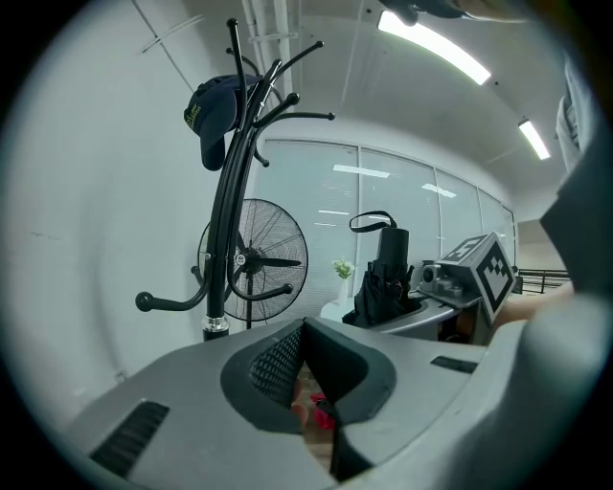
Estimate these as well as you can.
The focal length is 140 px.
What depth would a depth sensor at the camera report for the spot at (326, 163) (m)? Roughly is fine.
1.5

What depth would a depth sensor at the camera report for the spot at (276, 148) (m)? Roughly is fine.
1.5

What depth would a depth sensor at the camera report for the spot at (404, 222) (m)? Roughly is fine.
1.4

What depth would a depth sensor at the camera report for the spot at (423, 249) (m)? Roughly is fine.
1.4

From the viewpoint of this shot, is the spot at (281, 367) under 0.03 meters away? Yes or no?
no

